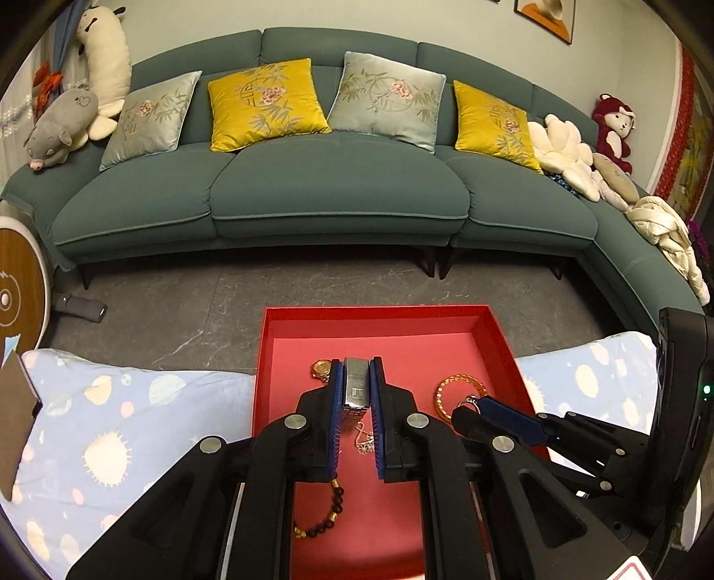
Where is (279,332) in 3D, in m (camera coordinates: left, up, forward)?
(0.081, -0.034, 0.275)

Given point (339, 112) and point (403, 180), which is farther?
point (339, 112)

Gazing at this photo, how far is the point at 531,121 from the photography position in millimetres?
1002

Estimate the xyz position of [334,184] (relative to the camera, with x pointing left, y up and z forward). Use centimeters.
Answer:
(5.8, 28.2, 63.5)

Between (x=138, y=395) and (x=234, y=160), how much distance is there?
70.7cm

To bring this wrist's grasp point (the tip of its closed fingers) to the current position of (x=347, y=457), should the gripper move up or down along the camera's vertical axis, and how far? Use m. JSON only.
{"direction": "down", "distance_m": 0.100}

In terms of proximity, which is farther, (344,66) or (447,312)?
(344,66)

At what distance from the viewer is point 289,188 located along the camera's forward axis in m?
0.616

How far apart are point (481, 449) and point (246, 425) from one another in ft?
0.700

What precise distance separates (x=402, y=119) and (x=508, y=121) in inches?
19.49

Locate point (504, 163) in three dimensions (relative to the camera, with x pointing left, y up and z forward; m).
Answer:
(-0.570, 0.534, 0.876)

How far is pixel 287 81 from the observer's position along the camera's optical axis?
2.461 feet

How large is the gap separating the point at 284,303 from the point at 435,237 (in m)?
0.505

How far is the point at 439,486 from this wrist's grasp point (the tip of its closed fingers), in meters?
0.082

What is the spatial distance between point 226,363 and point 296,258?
0.458m

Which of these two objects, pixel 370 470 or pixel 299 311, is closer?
pixel 370 470

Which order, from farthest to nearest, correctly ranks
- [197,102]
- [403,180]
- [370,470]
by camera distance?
[197,102] → [403,180] → [370,470]

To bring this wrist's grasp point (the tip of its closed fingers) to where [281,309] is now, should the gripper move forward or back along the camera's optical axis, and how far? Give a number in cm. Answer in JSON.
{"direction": "forward", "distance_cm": 12.2}

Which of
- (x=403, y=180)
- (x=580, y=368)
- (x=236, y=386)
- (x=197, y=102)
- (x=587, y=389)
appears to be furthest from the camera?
(x=197, y=102)

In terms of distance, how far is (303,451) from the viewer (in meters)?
0.070

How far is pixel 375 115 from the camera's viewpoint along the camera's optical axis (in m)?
0.835

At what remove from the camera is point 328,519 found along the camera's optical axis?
6.58 inches

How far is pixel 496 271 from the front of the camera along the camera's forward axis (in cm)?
105.9

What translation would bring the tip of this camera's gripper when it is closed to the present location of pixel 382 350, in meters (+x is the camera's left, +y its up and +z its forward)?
(-0.025, -0.019, 0.159)

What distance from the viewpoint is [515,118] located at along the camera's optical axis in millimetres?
888

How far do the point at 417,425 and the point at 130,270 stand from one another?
123.7cm

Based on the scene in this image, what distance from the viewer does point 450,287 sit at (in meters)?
0.955
